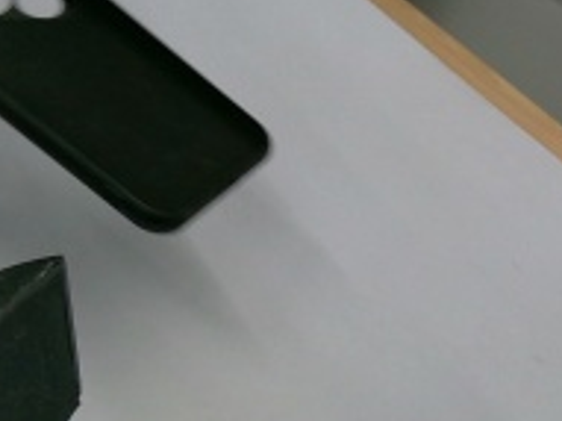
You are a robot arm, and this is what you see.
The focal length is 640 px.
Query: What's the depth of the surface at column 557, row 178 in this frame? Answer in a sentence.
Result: From where the picture was taken, the surface at column 557, row 178 is about 18.0 in away.
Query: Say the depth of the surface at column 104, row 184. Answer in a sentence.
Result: By my estimate, the surface at column 104, row 184 is 8.8 in from the camera.
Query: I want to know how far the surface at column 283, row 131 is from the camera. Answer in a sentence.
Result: By my estimate, the surface at column 283, row 131 is 16.0 in from the camera.
